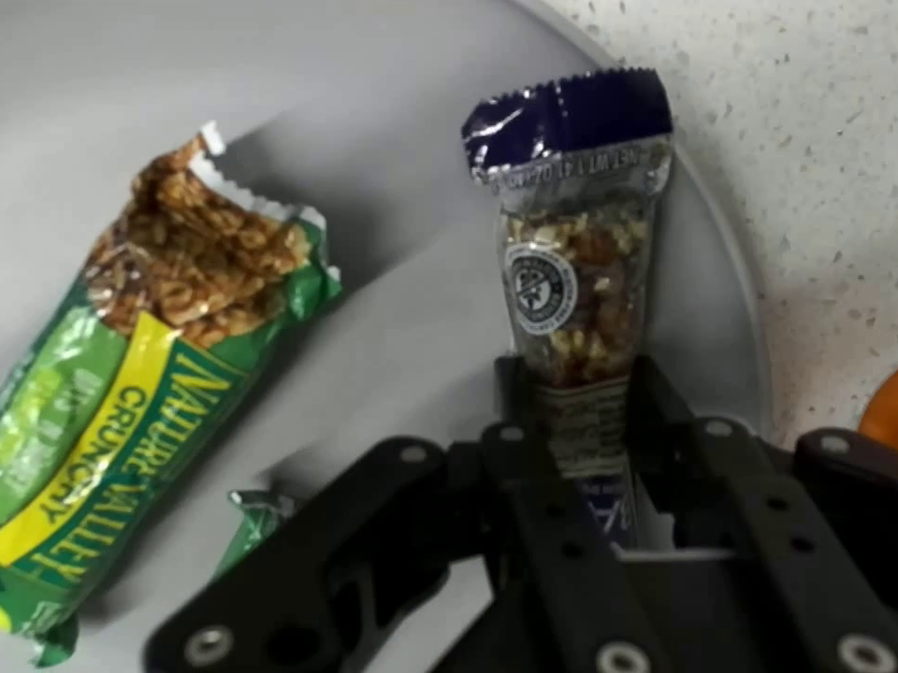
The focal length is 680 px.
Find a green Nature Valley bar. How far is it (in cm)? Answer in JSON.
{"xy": [120, 412], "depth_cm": 14.2}
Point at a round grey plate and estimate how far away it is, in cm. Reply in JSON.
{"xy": [390, 337], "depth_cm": 17.2}
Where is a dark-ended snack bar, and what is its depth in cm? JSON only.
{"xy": [577, 290], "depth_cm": 14.2}
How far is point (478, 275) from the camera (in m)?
0.170
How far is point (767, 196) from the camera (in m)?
0.177
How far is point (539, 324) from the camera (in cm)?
14.8
